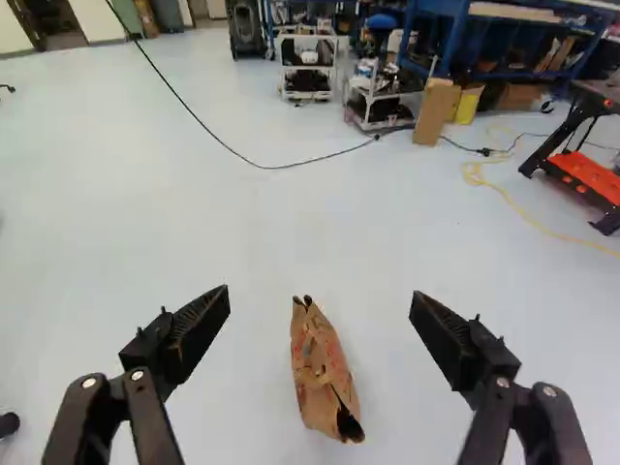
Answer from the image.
camera depth of point (384, 282) (centimeters) ... 104.4
distance from camera to point (337, 90) (centimeters) ... 242.7
camera depth of point (158, 104) (centimeters) ... 220.2
Distance (point (384, 282), point (224, 235)) (centimeters) ... 82.1
distant one of point (71, 393), point (403, 320) ... point (403, 320)
range to point (224, 235) (centimeters) ... 119.0
point (315, 325) z-depth (centimeters) ... 64.2
point (315, 325) to point (158, 104) dist (centimeters) ... 269.0
